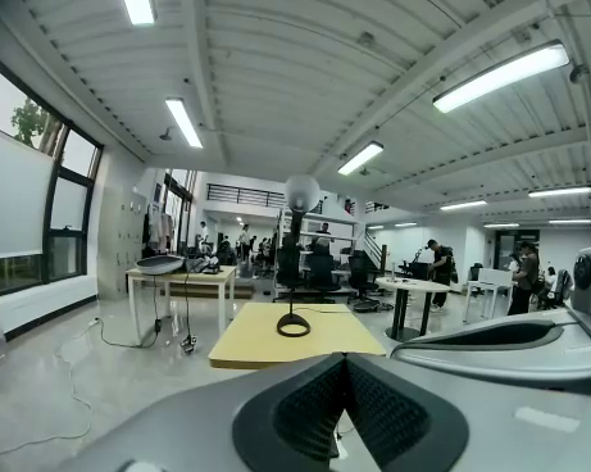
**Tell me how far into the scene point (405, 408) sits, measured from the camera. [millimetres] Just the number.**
44

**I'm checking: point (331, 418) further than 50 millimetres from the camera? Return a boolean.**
True

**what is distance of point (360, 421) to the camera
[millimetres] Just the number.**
69

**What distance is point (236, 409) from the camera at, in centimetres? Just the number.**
5.3

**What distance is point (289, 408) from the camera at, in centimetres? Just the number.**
5.8

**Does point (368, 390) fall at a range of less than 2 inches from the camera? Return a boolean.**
False

